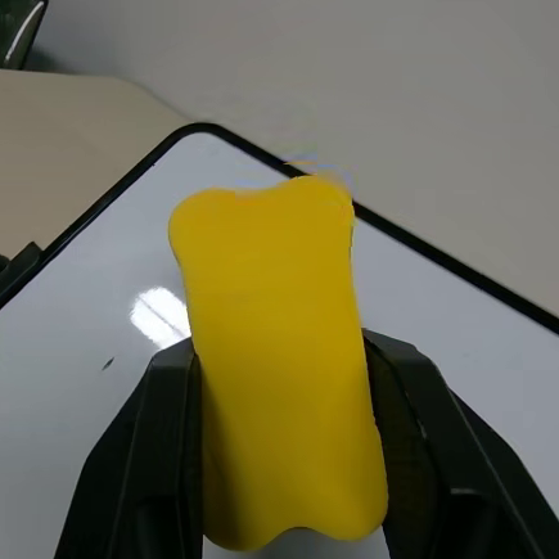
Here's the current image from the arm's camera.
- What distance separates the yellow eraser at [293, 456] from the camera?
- roughly 0.08 meters
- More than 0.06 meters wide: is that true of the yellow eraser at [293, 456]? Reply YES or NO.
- NO
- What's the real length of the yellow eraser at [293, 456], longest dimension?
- roughly 0.06 meters
